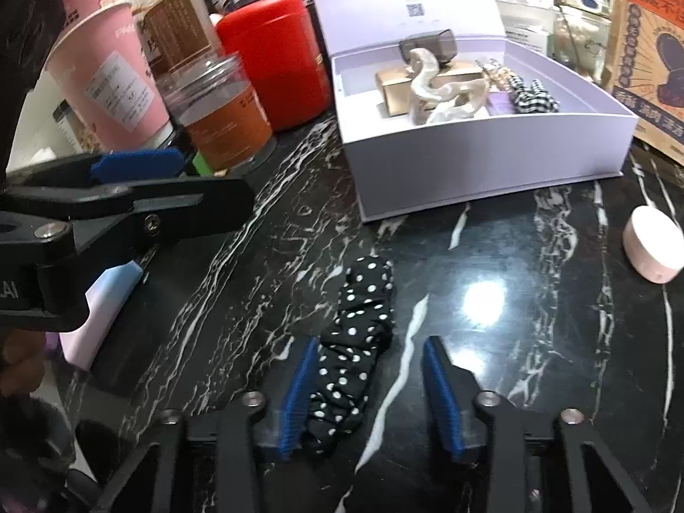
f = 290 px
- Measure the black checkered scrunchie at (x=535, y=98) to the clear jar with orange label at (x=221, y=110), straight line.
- about 25.7 centimetres
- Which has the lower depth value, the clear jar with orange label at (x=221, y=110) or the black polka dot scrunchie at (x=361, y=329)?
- the black polka dot scrunchie
